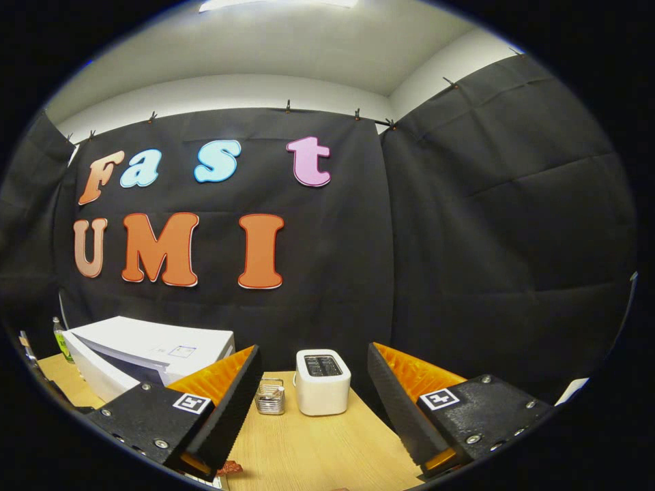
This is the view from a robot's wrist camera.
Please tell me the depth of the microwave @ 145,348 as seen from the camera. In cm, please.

Looks like 27.0 centimeters.

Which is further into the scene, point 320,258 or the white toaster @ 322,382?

Point 320,258 lies farther out.

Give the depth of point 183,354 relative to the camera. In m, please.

Approximately 0.301 meters.

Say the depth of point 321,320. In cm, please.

About 74.0 centimeters from the camera.

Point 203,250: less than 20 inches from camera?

no

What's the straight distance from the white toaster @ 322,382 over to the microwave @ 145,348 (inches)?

That's roughly 14.9 inches.

